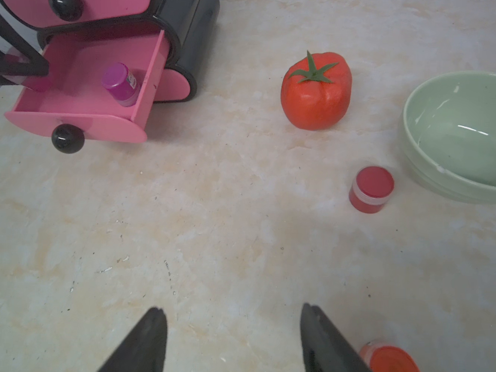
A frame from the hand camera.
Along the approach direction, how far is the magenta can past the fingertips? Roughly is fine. 210 millimeters forward.
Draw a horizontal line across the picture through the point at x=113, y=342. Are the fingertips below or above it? In the picture, the fingertips are above the point at x=113, y=342.
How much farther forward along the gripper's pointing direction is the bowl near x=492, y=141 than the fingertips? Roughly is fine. Estimated 155 millimeters.
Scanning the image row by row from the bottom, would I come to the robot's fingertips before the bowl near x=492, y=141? Yes.
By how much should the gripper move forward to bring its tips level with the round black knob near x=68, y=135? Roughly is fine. That'd be 187 millimeters.
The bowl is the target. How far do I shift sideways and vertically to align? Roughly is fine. 235 millimeters right and 5 millimeters up, then it's aligned.
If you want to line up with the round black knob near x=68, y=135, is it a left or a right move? That's left.
